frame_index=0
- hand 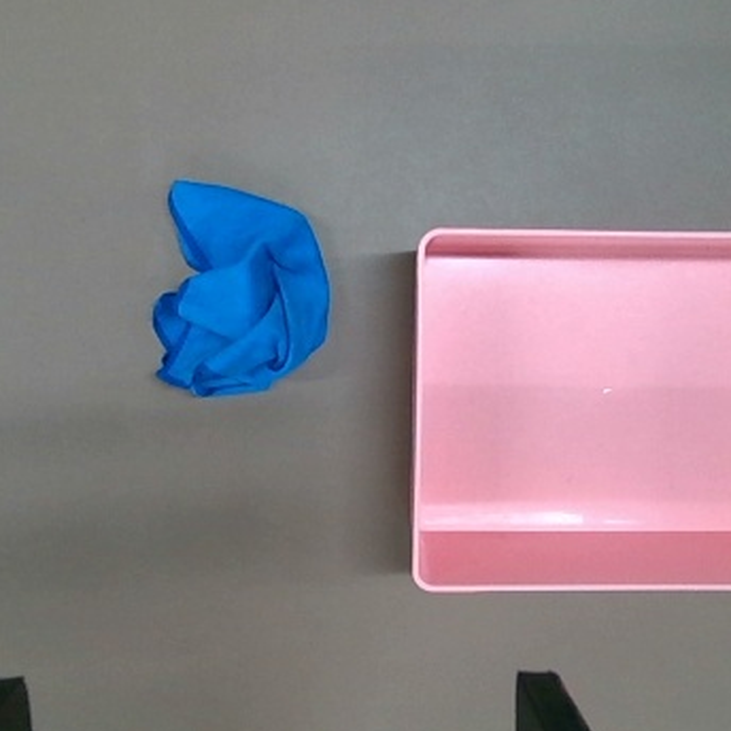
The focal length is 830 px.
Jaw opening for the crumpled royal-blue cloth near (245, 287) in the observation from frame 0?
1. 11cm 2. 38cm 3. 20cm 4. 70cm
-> 1. 11cm
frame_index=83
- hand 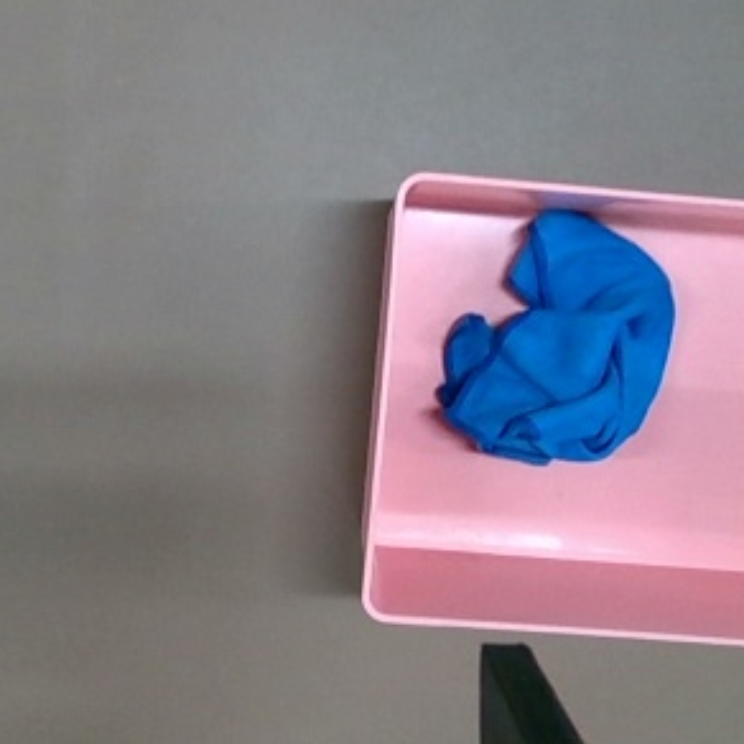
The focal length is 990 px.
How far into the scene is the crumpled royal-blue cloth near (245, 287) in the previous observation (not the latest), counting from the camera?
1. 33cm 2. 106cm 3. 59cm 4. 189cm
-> 3. 59cm
